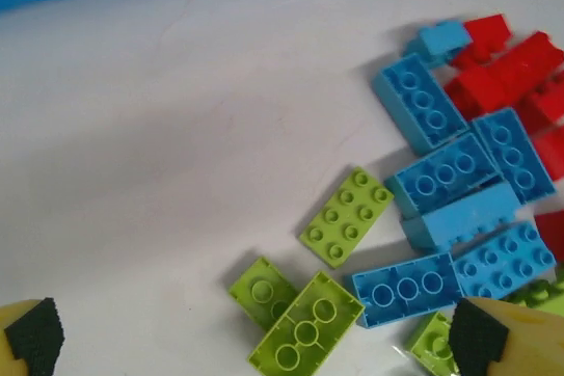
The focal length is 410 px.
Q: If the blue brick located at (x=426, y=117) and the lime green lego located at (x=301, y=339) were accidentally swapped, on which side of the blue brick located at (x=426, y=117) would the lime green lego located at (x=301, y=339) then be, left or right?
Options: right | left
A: right
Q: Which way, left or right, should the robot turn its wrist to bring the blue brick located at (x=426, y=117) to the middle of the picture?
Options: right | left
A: right
